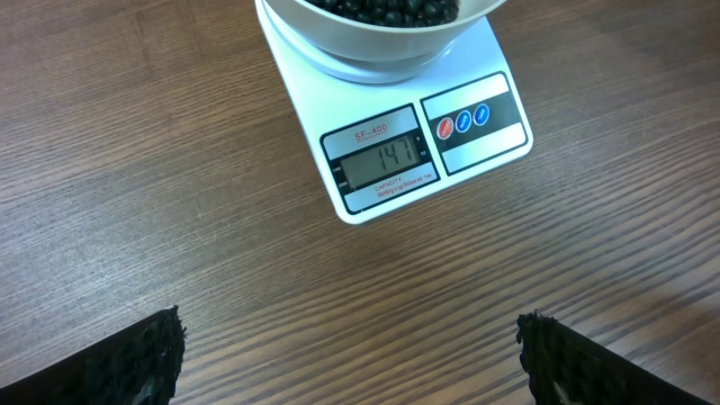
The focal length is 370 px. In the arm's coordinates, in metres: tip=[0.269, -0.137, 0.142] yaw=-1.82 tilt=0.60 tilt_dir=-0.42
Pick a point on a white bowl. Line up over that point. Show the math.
White bowl: at (353, 39)
Spot straight below the gripper: (333, 283)
Offset right in the image ~ 0.004 m
Offset up in the image ~ 0.122 m
Image right, in the arm's axes = (cos(yaw), sin(yaw)) = (cos(-1.82), sin(-1.82)) = (-0.247, -0.969)
Image up, in the arm's axes = (-sin(yaw), cos(yaw)) = (0.969, -0.247)
Move = offset right * image right + offset up * image up = 0.004 * (-0.247, -0.969) + 0.122 * (0.969, -0.247) = (0.117, -0.034) m
Target = tip + move = (0.269, -0.137) + (0.117, -0.034) = (0.386, -0.171) m
Distance to move = sqrt(0.117**2 + (-0.034)**2) = 0.122 m
Lined up before the move (within 0.02 m)? 0.122 >= 0.02, so no
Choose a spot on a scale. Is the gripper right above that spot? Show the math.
Scale: at (413, 134)
Spot straight below the gripper: (333, 283)
Offset right in the image ~ 0.050 m
Offset up in the image ~ 0.099 m
Image right, in the arm's axes = (cos(yaw), sin(yaw)) = (cos(-1.82), sin(-1.82)) = (-0.247, -0.969)
Image up, in the arm's axes = (-sin(yaw), cos(yaw)) = (0.969, -0.247)
Move = offset right * image right + offset up * image up = 0.050 * (-0.247, -0.969) + 0.099 * (0.969, -0.247) = (0.084, -0.073) m
Target = tip + move = (0.269, -0.137) + (0.084, -0.073) = (0.353, -0.210) m
Distance to move = sqrt(0.084**2 + (-0.073)**2) = 0.111 m
Lined up (within 0.02 m)? 0.111 >= 0.02, so no
